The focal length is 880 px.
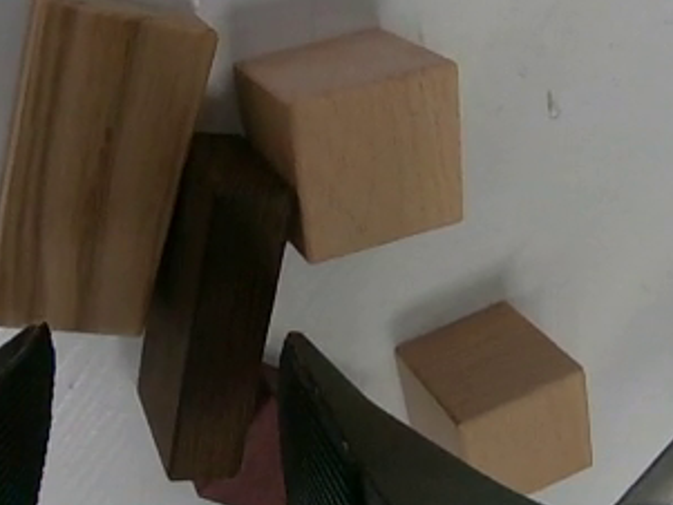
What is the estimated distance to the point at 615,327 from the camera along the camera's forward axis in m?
0.232

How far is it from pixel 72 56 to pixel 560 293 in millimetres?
133

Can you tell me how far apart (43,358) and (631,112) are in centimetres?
13.7

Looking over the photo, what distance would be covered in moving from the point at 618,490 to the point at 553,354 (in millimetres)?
89

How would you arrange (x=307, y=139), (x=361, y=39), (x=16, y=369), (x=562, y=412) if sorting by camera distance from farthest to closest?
1. (x=562, y=412)
2. (x=361, y=39)
3. (x=307, y=139)
4. (x=16, y=369)

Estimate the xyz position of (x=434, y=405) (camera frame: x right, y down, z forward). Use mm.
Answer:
(21, 33, 195)

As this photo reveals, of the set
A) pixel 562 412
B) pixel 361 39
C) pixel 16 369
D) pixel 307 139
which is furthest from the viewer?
pixel 562 412

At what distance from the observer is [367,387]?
21.0 centimetres

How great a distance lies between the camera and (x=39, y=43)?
13.2cm

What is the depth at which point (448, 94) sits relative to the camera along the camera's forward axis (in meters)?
0.147

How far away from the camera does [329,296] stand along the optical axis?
0.193 metres

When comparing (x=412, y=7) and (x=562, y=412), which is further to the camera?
(x=562, y=412)

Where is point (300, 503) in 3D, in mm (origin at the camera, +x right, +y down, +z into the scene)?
(-5, 32, 113)

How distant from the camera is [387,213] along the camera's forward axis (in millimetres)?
153

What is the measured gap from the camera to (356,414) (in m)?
0.105

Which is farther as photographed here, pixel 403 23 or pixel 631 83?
pixel 631 83

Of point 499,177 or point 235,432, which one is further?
point 499,177

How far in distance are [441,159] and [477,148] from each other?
0.040 metres

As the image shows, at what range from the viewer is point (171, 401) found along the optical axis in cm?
16.1

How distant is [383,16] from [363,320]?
6.8 centimetres

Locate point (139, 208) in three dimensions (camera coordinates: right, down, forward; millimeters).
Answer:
(-34, -8, 150)

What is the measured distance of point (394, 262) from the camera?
0.196m

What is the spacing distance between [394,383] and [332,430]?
11.5cm
